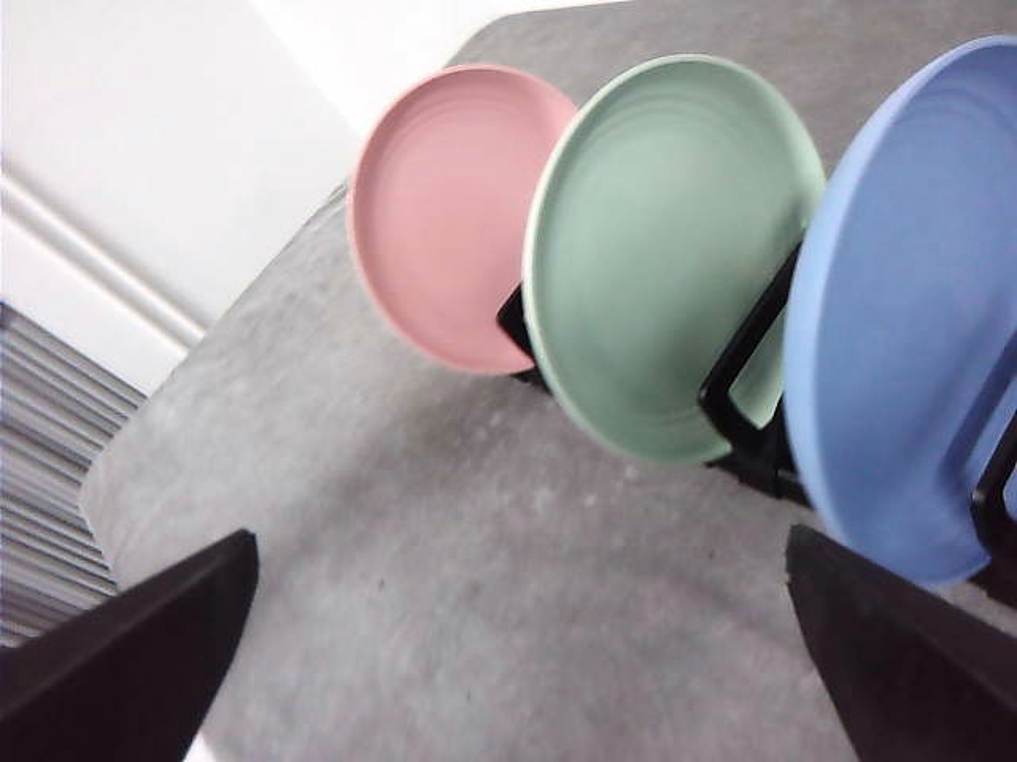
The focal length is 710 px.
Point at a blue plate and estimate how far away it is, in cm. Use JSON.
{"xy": [901, 308], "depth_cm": 28.1}
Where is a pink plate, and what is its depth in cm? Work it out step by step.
Pixel: (450, 167)
Edge pixels: (427, 354), (476, 65)
Apparent size = √((476 − 427)² + (354 − 65)²) = 293 px
Physical size ≈ 19.0 cm
Distance from the camera = focal length × physical size / apparent size = 710 × 19.0 / 293 = 46.0 cm
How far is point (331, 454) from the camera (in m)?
0.599
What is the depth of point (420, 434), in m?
0.557
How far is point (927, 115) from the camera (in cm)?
25.7
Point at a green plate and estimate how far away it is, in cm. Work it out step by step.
Pixel: (679, 189)
Edge pixels: (591, 434), (726, 61)
Apparent size = √((726 − 591)² + (434 − 61)²) = 397 px
Physical size ≈ 19.1 cm
Distance from the camera = focal length × physical size / apparent size = 710 × 19.1 / 397 = 34.2 cm
